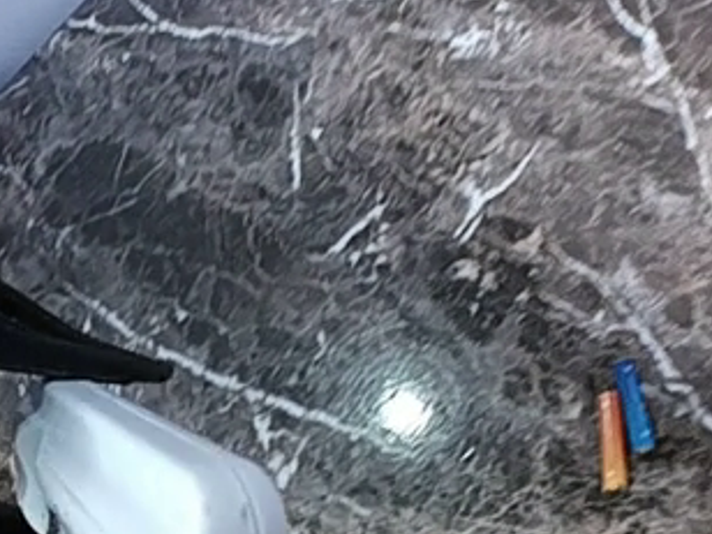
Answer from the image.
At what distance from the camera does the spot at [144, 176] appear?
Approximately 52.9 cm

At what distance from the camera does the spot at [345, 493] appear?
Approximately 36.5 cm

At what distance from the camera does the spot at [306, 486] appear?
Approximately 37.4 cm

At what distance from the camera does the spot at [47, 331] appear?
Approximately 20.8 cm

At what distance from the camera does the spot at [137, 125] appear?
Approximately 55.9 cm

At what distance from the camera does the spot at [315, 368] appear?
Approximately 40.6 cm

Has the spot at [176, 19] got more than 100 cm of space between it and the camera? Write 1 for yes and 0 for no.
0

